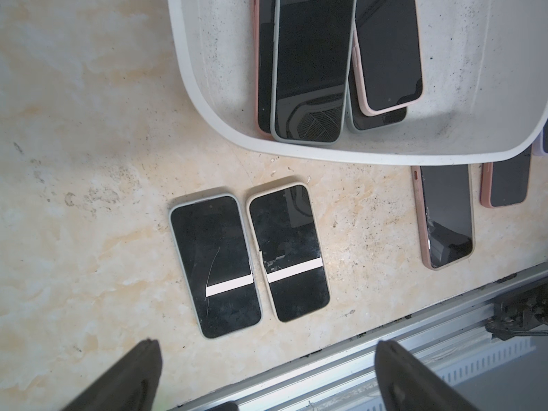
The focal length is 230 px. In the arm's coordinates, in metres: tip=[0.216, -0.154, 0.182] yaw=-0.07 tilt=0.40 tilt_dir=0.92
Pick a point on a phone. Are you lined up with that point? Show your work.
Phone: at (207, 221)
Where the gripper would land: (225, 242)
Gap right in the picture ≈ -0.019 m
Gap up in the picture ≈ 0.023 m
Picture right, in the arm's axes = (cos(yaw), sin(yaw)) = (cos(-0.07), sin(-0.07)) = (0.998, -0.070)
Picture up, in the arm's axes = (-sin(yaw), cos(yaw)) = (0.070, 0.998)
Move = gap right × picture right + gap up × picture up = -0.019 × (0.998, -0.070) + 0.023 × (0.070, 0.998) = (-0.017, 0.024) m
New position = tip + move = (0.216, -0.154) + (-0.017, 0.024) = (0.199, -0.130) m
Length of the move = √((-0.017)² + 0.024²) = 0.029 m
Lined up (within 0.02 m)? 0.029 ≥ 0.02, so no
